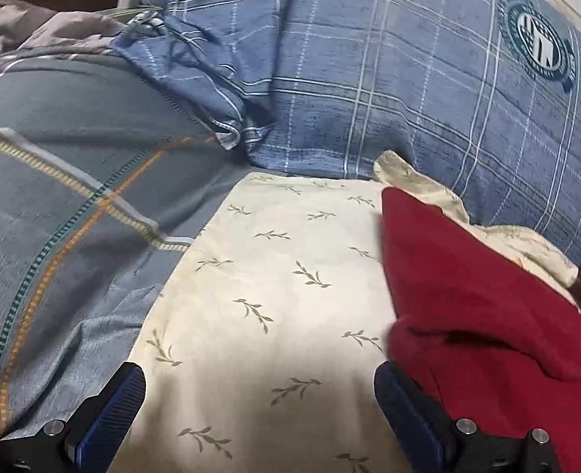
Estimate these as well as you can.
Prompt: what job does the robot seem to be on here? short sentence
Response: It seems to be handling or sorting cloth items.

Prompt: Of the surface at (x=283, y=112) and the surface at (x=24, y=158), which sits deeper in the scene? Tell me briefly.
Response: Farther: the surface at (x=283, y=112)

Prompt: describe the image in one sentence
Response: Several pieces of fabric lie bunched together, including blue plaid, grey-blue with stripes, cream with a leafy sprig print, and plain dark red, with two dark gripper fingers at the bottom edge.

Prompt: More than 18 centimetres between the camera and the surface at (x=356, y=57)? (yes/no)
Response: yes

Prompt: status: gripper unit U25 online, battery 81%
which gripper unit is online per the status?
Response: Gripper unit U25 is online.

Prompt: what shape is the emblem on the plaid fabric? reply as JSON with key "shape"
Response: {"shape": "round"}

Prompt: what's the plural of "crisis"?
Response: crises

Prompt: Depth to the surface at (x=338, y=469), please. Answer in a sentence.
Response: The camera is 10.1 centimetres from the surface at (x=338, y=469).

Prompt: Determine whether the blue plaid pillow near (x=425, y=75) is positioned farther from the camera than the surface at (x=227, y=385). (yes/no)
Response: yes

